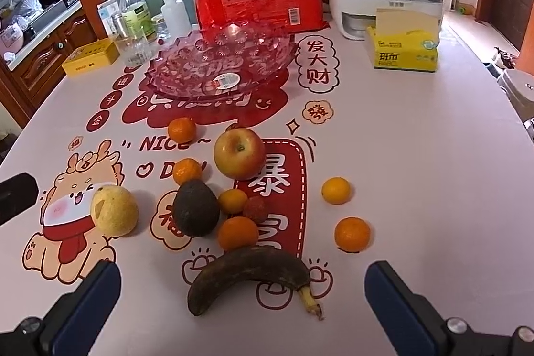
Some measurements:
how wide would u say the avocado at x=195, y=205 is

57 mm

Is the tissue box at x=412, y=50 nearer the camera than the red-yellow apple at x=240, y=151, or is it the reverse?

The red-yellow apple

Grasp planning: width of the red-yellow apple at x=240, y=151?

64 mm

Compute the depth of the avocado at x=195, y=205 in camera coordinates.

324 mm

